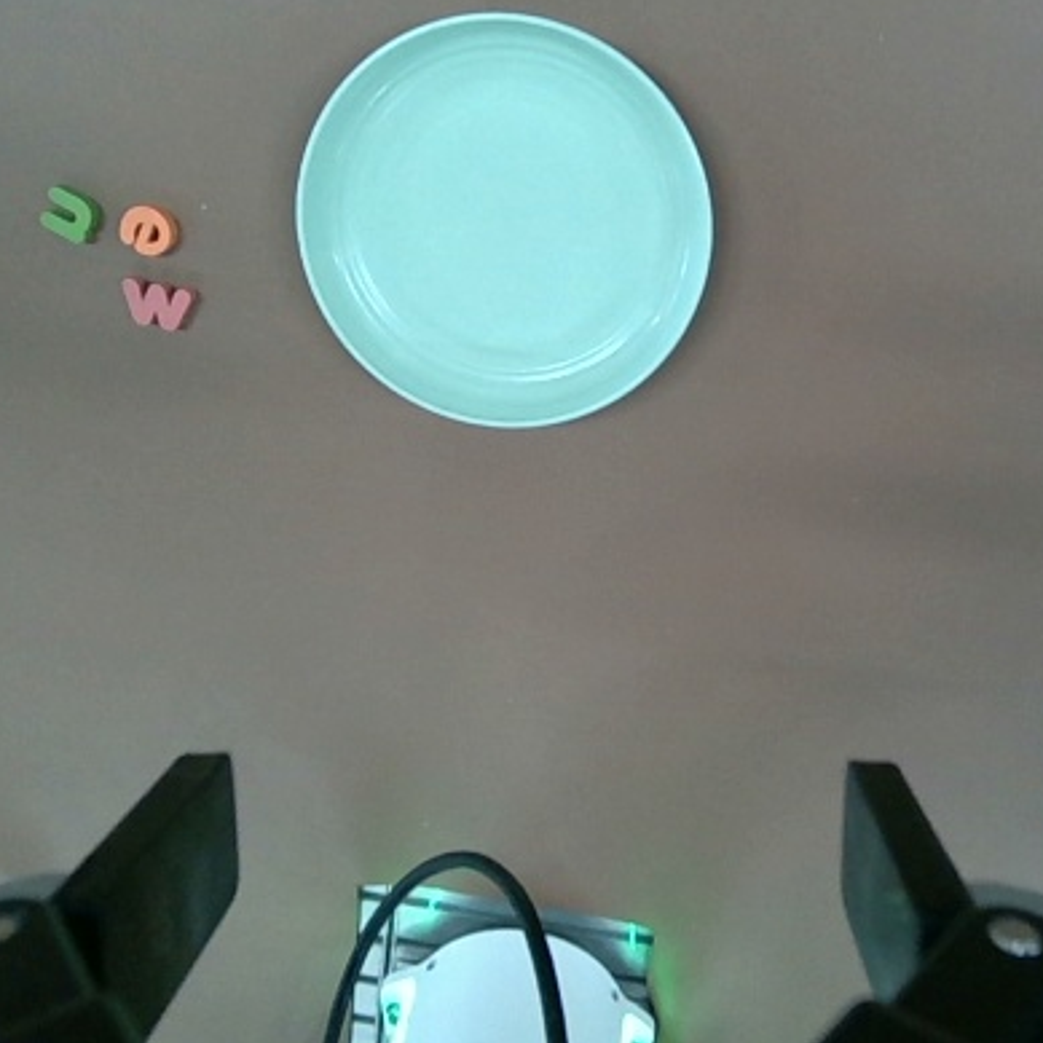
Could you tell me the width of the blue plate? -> 196 millimetres
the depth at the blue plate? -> 512 millimetres
